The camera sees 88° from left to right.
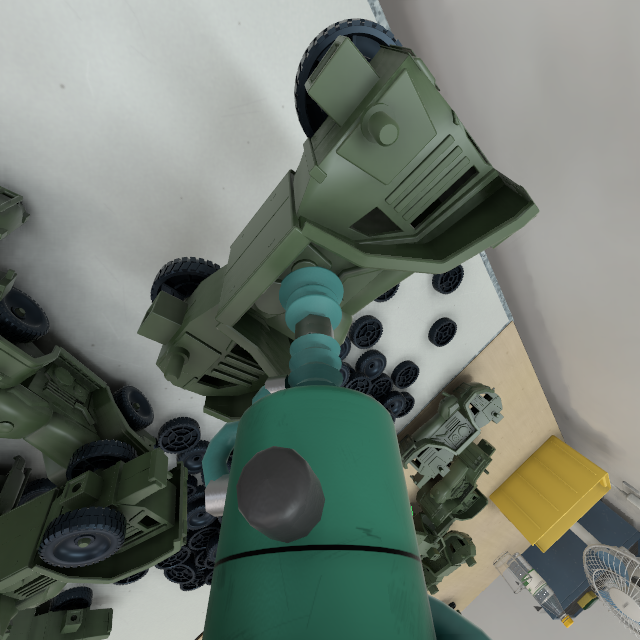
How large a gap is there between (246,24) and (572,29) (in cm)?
21.5

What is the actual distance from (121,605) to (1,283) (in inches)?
18.74

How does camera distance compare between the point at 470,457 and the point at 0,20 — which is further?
the point at 470,457

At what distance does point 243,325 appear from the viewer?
127 millimetres

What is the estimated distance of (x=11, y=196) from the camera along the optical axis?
209 mm

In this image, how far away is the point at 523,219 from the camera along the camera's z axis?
0.313 feet

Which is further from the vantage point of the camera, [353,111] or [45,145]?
[45,145]

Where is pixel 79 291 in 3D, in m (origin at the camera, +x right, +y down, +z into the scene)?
(-0.188, -0.022, 0.256)

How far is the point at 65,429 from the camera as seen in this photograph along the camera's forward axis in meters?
0.23

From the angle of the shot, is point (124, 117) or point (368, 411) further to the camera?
point (124, 117)

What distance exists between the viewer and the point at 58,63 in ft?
0.65

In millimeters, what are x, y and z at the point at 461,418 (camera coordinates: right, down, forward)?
(216, 150, 501)

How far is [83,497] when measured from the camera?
20.2cm

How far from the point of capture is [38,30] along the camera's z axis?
0.621ft

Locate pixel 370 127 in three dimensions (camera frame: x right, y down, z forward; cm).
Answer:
(1.3, -5.0, 8.5)

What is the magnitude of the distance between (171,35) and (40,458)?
36.3 centimetres

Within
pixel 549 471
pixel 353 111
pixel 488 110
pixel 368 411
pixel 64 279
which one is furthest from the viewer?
pixel 549 471

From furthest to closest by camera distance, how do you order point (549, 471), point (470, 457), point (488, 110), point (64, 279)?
point (549, 471) > point (470, 457) > point (488, 110) > point (64, 279)

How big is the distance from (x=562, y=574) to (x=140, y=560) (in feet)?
5.60

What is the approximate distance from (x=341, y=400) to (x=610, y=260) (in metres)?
0.41

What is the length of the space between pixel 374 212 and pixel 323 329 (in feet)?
0.20

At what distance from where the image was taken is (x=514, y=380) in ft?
2.04

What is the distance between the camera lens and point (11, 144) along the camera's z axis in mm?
205
